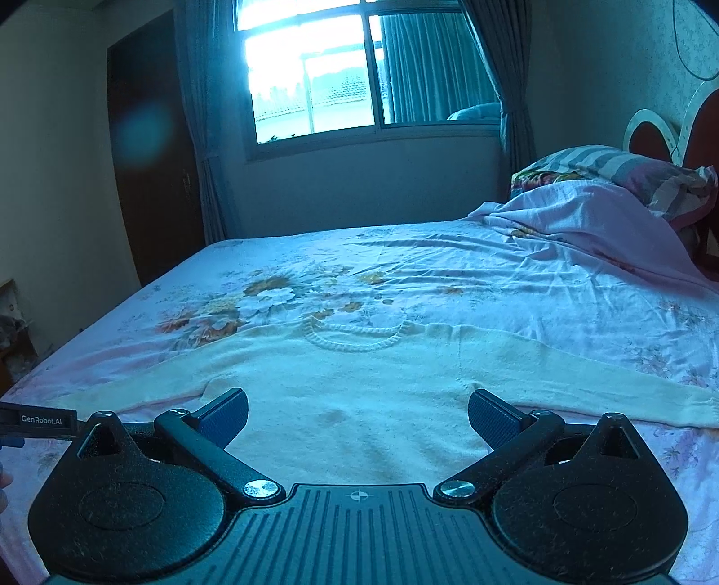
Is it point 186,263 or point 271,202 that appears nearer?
point 186,263

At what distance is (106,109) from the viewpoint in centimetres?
183.2

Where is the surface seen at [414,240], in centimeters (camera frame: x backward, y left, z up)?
(-99.9, -17.2, 21.2)

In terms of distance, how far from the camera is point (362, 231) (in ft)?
4.231

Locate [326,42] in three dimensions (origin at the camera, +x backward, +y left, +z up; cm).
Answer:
(-168.5, 20.5, 176.3)

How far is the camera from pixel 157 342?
621 mm

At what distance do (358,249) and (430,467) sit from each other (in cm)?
82.4

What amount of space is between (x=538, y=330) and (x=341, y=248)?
72.0cm

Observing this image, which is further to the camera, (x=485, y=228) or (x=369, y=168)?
(x=369, y=168)

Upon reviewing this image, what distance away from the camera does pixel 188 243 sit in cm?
220.5

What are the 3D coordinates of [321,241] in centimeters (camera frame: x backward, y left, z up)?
(-120.3, 13.3, 25.1)

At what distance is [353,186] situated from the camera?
1936 mm

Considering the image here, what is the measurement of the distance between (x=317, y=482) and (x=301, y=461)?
0.034 metres

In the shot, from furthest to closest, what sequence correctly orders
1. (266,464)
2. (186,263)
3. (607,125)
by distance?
(607,125), (186,263), (266,464)

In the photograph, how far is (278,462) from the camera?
0.320 m

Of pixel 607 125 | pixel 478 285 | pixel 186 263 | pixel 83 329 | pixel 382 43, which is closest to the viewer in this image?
pixel 478 285

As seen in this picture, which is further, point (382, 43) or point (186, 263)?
point (382, 43)

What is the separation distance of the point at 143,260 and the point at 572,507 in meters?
2.996

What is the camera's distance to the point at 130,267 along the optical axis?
2.404m

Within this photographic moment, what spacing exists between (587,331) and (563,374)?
0.136 m

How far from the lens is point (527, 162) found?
1.654 meters

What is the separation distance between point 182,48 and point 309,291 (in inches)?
85.30

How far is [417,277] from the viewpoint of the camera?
74.2 cm
